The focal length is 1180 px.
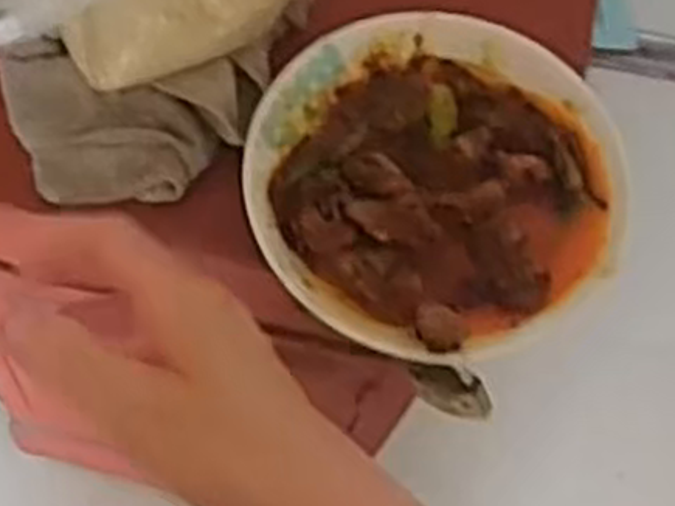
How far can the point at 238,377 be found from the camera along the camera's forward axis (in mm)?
367

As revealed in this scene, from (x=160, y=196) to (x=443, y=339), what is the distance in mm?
172

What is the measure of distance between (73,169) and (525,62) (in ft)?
0.848

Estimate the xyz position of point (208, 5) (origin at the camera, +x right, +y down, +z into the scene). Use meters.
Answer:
(-0.068, -0.130, 0.617)

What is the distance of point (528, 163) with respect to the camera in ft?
2.136

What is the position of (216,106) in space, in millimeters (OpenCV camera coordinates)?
(-67, -81, 650)

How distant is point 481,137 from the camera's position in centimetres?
65.0

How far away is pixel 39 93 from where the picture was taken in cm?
66.0

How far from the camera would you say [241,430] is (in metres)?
0.360

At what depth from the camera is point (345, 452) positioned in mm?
371

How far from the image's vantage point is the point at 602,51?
5.958ft

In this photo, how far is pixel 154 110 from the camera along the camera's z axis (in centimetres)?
64.3

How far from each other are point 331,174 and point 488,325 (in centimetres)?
11.8

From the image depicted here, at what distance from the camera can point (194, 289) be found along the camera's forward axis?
386mm

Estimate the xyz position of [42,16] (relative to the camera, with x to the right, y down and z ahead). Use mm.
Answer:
(-137, -110, 537)

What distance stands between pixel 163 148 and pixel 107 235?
24.7 centimetres

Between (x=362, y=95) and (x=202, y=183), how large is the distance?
0.346 ft
